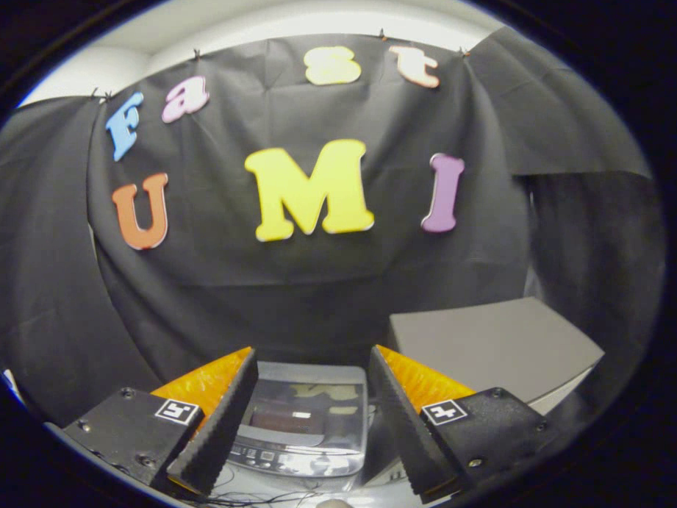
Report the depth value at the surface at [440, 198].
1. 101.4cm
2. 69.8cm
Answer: 2
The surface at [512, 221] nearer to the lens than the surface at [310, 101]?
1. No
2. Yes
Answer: 1
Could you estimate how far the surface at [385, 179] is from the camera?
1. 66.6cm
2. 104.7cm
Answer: 1
